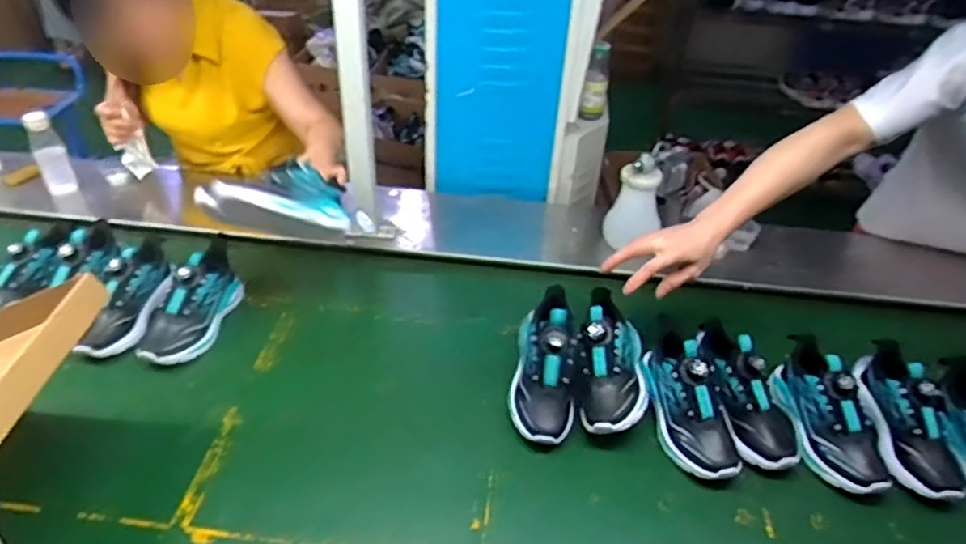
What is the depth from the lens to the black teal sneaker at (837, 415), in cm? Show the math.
Opposite edges: (788, 336), (868, 494)
Actual size across the view ≈ 26.0 cm
Apparent size = sqrt((868 - 788)^2 + (494 - 336)^2) = 177 px
Focal length ≈ 650 px
Depth = focal length * actual size / apparent size = 650 * 26.0 / 177 = 95.5 cm
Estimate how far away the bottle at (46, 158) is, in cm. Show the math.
Opposite edges: (30, 111), (68, 194)
Actual size across the view ≈ 18.8 cm
Apparent size = sqrt((68 - 30)^2 + (194 - 111)^2) = 91 px
Depth = focal length * actual size / apparent size = 650 * 18.8 / 91 = 134.3 cm
